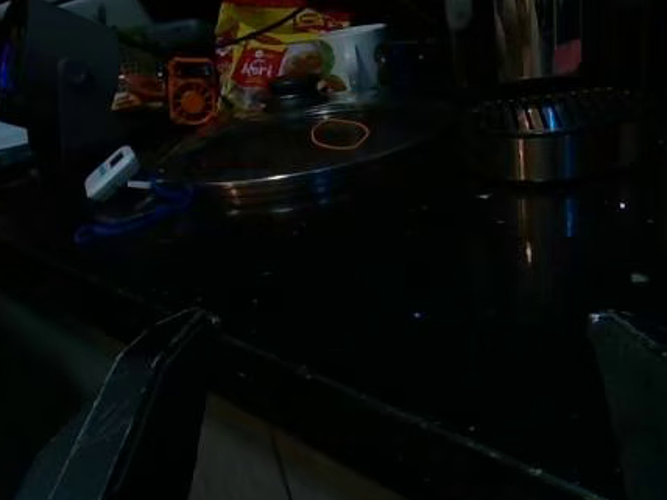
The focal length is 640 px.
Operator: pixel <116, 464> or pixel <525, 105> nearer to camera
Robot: pixel <116, 464>
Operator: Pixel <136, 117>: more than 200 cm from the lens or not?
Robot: No
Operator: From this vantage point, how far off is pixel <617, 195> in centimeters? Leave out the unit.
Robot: 35.0
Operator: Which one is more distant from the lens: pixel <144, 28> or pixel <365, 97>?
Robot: pixel <144, 28>
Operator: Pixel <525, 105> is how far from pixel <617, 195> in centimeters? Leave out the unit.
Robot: 11.8
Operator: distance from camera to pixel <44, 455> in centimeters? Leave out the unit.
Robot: 7.1
